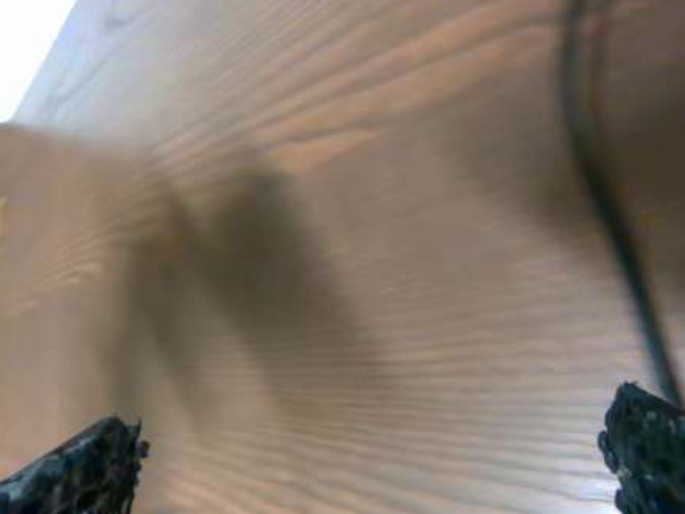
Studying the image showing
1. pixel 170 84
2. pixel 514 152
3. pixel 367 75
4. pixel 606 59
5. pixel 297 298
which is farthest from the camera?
pixel 170 84

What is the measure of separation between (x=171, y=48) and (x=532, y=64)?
30.8 cm

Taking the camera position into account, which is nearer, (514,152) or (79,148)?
(514,152)

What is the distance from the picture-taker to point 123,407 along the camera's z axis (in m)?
0.414

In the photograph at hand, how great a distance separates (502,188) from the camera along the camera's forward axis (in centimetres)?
17.5

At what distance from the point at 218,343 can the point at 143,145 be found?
0.665 feet

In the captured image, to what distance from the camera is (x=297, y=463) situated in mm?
246

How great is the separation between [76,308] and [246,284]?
0.321 meters

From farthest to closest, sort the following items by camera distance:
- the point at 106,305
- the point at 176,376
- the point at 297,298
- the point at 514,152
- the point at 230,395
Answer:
the point at 106,305 > the point at 176,376 > the point at 230,395 > the point at 297,298 > the point at 514,152

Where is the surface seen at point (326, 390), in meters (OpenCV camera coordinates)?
(-0.007, 0.062, 0.234)

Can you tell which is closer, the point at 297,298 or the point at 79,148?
the point at 297,298

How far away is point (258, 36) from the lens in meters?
0.299

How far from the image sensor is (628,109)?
146 millimetres

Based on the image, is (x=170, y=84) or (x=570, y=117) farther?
(x=170, y=84)

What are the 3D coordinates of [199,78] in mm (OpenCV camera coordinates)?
(-99, -124, 352)

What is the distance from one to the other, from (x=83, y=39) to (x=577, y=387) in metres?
0.625

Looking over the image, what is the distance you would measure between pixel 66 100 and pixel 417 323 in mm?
589

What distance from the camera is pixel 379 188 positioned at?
218 mm

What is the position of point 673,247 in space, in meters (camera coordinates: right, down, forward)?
(0.090, -0.003, 0.135)

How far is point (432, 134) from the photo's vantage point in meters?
0.199

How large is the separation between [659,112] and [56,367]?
24.13 inches

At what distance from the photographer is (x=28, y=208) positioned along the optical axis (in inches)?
28.28

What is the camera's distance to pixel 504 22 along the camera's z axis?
17.9 centimetres
